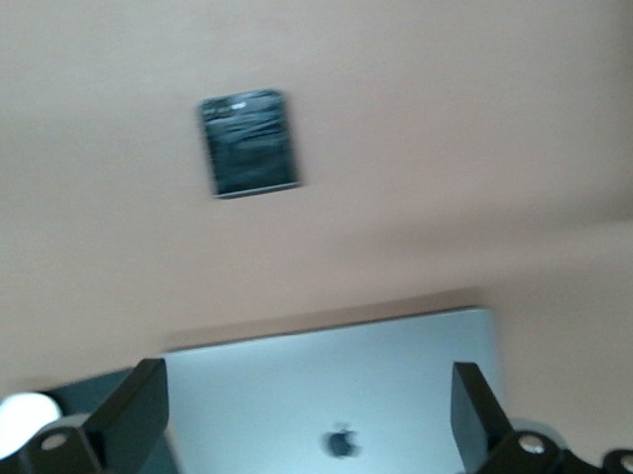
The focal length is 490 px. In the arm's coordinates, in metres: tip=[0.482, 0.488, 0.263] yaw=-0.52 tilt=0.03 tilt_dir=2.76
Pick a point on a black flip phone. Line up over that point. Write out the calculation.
Black flip phone: at (249, 145)
Spot straight below the gripper: (340, 229)
Error right in the image: about -0.077 m
Error up in the image: about 0.074 m
Image right, in the arm's axes = (cos(yaw), sin(yaw)) = (cos(-0.52), sin(-0.52)) = (0.868, -0.497)
Image up, in the arm's axes = (-sin(yaw), cos(yaw)) = (0.497, 0.868)
Move = error right * image right + error up * image up = -0.077 * (0.868, -0.497) + 0.074 * (0.497, 0.868) = (-0.030, 0.103) m
Goal = tip + move = (0.482, 0.488) + (-0.030, 0.103) = (0.452, 0.591) m
Length of the move = sqrt((-0.030)^2 + 0.103^2) = 0.107 m
Lined up to begin with (within 0.02 m)? 0.107 >= 0.02, so no
